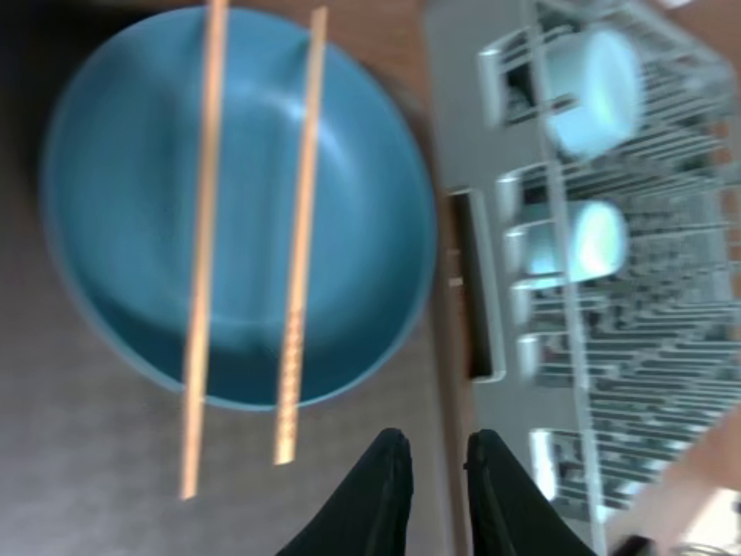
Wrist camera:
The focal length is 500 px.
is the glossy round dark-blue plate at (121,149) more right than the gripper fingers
No.

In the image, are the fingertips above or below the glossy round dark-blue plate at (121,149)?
Below.

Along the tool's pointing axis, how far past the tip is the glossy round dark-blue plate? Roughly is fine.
~17 cm.

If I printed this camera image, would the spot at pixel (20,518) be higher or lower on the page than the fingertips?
Lower.

